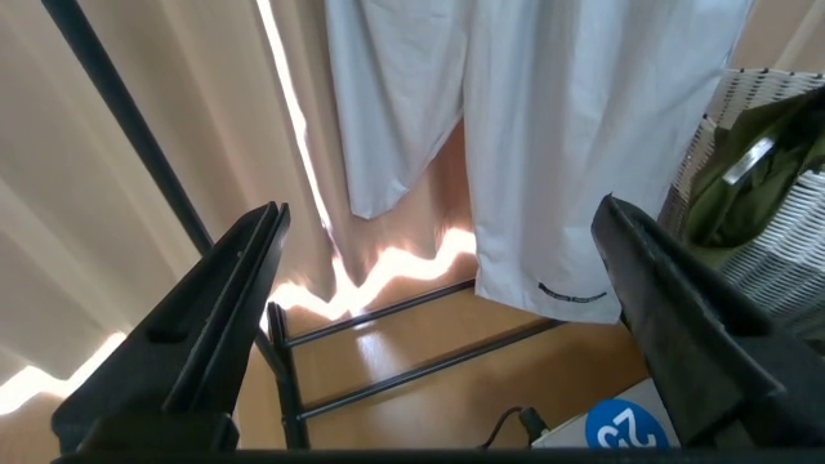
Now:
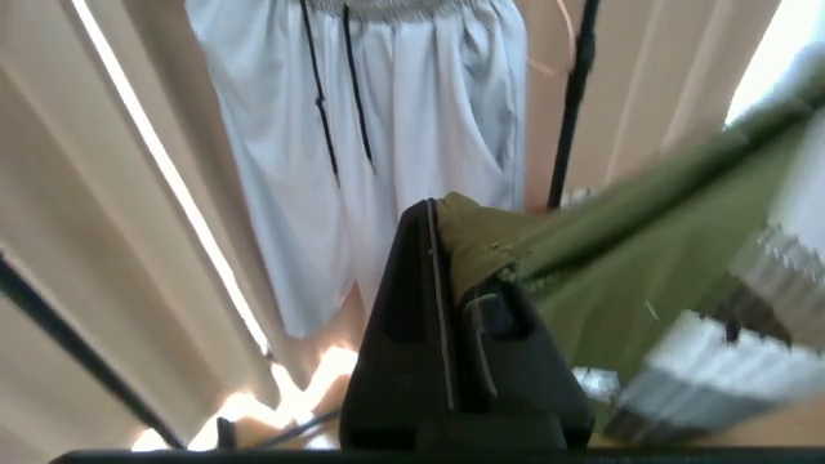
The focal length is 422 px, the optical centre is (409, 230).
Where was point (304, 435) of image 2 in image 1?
[355, 329]
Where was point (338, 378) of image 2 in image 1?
[392, 279]
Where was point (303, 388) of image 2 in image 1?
[358, 284]
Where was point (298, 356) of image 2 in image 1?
[358, 245]
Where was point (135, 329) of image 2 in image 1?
[193, 187]
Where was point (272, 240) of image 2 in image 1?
[356, 82]
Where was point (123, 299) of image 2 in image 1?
[181, 147]
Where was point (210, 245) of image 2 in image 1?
[286, 81]
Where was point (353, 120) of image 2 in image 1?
out of view
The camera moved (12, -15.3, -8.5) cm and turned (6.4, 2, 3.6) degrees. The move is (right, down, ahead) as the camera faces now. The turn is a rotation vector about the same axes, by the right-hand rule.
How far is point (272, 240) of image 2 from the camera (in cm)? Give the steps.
Match in image 1: (356, 82)
Lens distortion: small
Without the rotation = (356, 82) rotated by (-6.4, -2, -3.6) degrees = (335, 136)
Shift in y = 136 - 240 = -104 px
Pixels from centre = 136 - 230 = -94 px
Depth = (focal length * move down - pixels from centre * move ahead) / shift = (422 * (-15.3) - (-94) * (-8.5)) / (-104) = (-6456.6 - 799) / (-104) = -7255.6 / (-104) = 69.8 cm
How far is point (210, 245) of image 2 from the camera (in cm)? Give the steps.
Match in image 1: (286, 81)
Lens distortion: small
Without the rotation = (286, 81) rotated by (-6.4, -2, -3.6) degrees = (266, 139)
Shift in y = 139 - 245 = -106 px
Pixels from centre = 139 - 230 = -91 px
Depth = (focal length * move down - pixels from centre * move ahead) / shift = (422 * (-15.3) - (-91) * (-8.5)) / (-106) = (-6456.6 - 773.5) / (-106) = -7230.1 / (-106) = 68.2 cm
